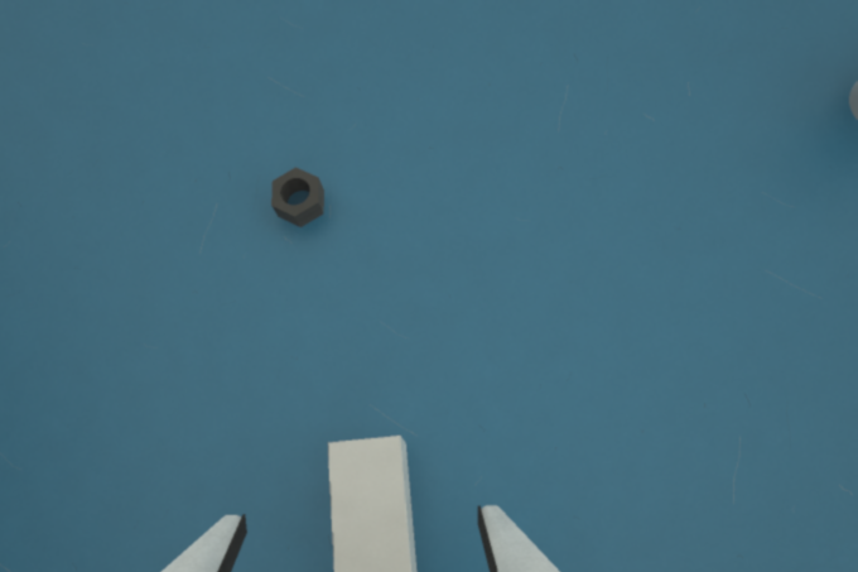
**camera image wise should i go up or down to be aiming at the block**
Down.

**How far does the nut sit to either side of the jaws?**
3.2 centimeters to the left.

**So is pixel [562, 236] left of the fingers, or right of them?**
Right.

**How far is pixel [300, 520] from where the fingertips are?**
7.6 centimeters.

